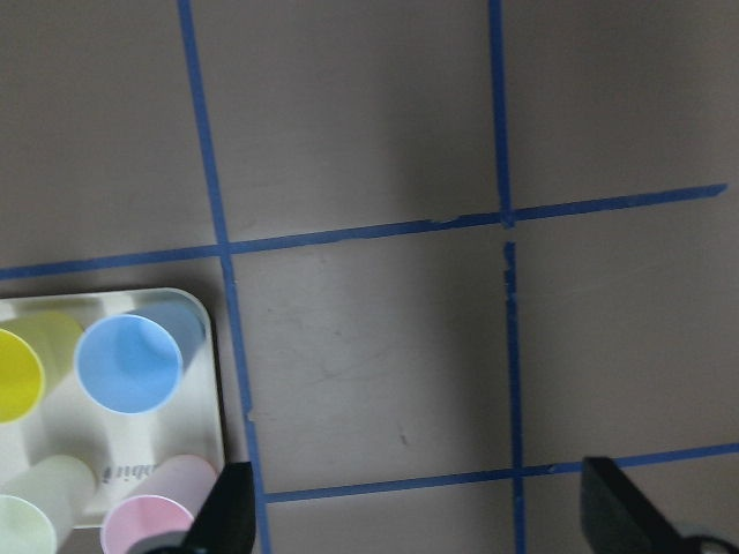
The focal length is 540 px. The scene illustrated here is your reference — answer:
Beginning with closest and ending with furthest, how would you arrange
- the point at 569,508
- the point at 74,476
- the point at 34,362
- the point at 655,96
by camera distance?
the point at 34,362 → the point at 655,96 → the point at 74,476 → the point at 569,508

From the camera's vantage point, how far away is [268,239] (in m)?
0.457

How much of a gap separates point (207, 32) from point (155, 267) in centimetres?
19.7

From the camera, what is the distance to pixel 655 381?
1.584ft

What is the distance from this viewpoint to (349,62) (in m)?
0.430

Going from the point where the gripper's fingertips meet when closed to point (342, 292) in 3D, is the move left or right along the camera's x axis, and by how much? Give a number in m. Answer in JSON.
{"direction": "left", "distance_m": 0.039}

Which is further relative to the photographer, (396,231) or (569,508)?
(569,508)

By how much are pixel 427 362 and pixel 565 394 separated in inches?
5.06

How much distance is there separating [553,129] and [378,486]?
353mm

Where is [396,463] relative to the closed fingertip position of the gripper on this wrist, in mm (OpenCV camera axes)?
(10, 114, 337)

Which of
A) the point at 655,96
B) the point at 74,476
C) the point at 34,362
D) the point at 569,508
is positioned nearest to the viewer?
the point at 34,362

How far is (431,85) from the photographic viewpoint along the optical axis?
43.3 centimetres

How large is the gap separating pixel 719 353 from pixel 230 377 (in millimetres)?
439

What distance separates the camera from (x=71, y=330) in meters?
0.443

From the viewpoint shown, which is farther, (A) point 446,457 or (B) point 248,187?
(A) point 446,457

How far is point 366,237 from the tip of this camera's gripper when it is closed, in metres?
0.311

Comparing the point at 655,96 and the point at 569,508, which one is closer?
the point at 655,96

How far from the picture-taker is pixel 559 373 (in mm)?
481

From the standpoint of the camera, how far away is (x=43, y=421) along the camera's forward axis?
48.4 cm

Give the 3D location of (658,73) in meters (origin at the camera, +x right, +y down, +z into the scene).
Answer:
(0.232, -0.167, 0.432)

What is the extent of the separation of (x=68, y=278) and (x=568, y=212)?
0.431m

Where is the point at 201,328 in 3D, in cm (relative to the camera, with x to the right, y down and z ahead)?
(-14.6, 4.2, 45.8)

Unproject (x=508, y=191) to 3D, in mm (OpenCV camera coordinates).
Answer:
(114, -74, 450)

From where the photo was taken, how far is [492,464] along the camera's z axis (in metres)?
0.498

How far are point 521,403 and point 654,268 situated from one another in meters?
0.165

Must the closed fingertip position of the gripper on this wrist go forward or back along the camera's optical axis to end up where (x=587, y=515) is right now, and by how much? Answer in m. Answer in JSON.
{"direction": "back", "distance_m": 0.019}

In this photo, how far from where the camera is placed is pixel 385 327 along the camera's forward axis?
47.2cm
